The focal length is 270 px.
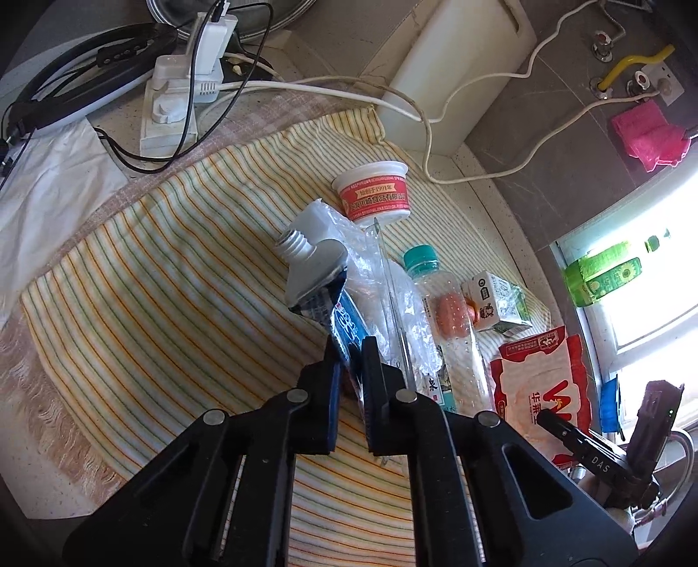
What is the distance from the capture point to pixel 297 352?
0.580 ft

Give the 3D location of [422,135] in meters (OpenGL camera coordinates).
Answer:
(0.123, 0.241, -0.402)

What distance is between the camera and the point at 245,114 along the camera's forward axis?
0.819ft

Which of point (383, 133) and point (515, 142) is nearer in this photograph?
point (383, 133)

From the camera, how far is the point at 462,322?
24.3 cm

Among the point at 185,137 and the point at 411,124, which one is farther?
the point at 411,124

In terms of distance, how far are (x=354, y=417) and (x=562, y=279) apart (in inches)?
20.28

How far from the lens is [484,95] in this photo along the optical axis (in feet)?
1.237

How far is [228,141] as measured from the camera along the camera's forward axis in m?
0.215

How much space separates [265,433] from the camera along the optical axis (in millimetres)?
61

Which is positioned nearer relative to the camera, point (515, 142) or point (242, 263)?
point (242, 263)

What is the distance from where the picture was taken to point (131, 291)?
0.425 feet

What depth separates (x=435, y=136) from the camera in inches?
16.73

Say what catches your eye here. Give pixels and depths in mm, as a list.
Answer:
- toothpaste tube (322, 283): 111 mm

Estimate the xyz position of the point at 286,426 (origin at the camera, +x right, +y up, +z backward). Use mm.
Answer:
(-18, -41, -65)

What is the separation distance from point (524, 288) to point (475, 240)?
0.525 ft

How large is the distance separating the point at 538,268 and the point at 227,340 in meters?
0.558
